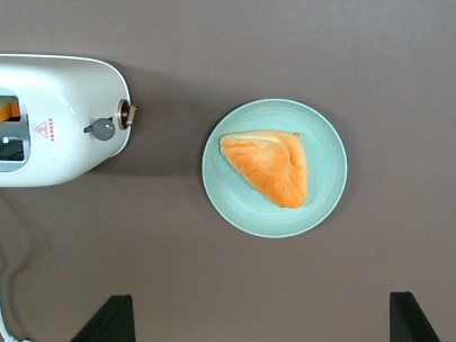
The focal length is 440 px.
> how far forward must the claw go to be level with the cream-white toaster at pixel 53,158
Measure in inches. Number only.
11.3
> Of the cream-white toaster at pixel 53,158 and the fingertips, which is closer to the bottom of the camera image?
the fingertips
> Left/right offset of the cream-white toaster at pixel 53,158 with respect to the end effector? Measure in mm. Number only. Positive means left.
+237
